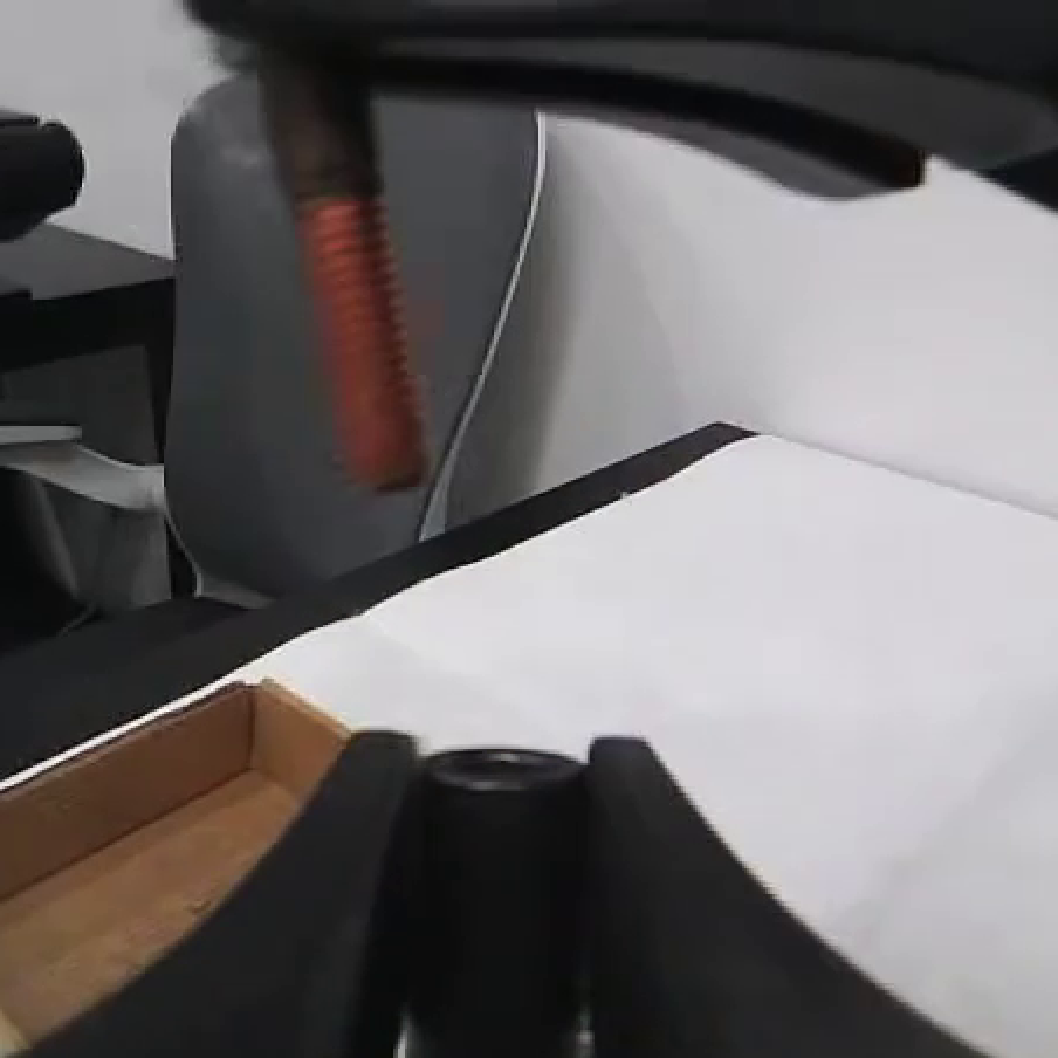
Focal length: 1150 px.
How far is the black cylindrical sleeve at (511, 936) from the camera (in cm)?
10.4
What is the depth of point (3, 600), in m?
2.058
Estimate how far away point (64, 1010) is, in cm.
37.3
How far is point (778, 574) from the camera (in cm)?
65.4
